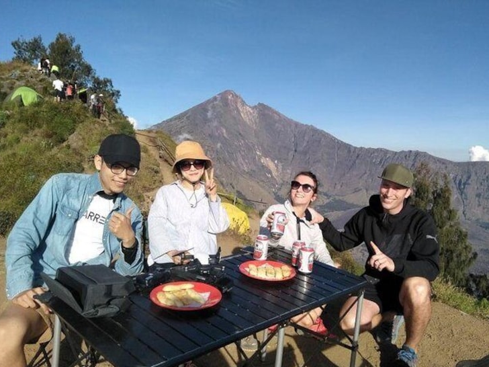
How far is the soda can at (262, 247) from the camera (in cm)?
323.6
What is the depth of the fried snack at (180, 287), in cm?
227.8
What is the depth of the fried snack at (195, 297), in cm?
221.5
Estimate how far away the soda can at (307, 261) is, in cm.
307.8
